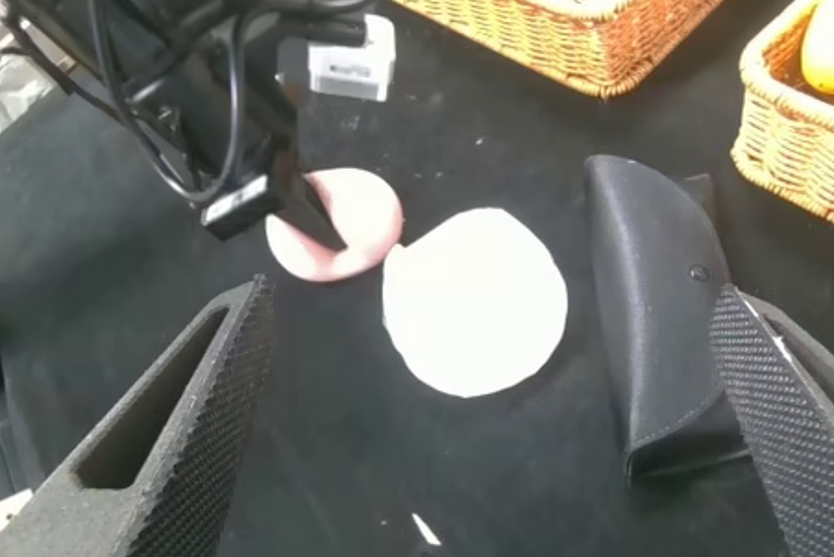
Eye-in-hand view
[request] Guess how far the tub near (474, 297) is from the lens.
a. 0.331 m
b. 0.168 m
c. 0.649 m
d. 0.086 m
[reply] a
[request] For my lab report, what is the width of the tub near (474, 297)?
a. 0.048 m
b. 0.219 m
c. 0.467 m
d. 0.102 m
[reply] d
